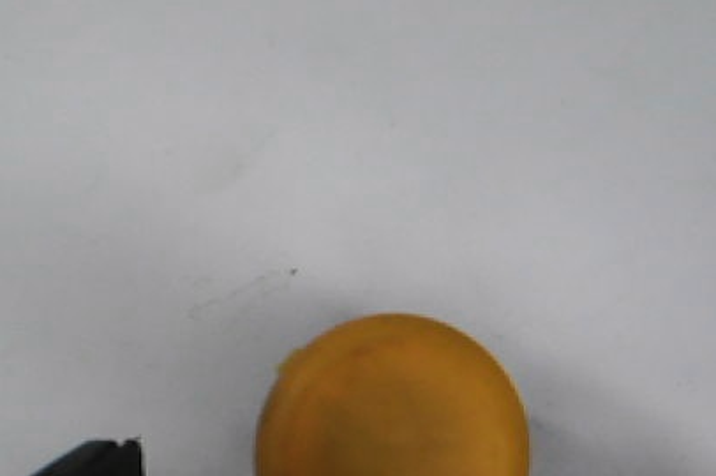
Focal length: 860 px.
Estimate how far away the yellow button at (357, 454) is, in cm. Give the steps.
True span ≈ 3.8 cm
Edges: (256, 454), (528, 454)
Apparent span = 528 - 256 = 272 px
Depth = focal length · true span / apparent span = 860 · 3.8 / 272 = 12.0 cm
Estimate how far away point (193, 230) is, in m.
0.194
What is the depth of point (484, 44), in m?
0.208
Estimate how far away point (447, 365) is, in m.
0.122
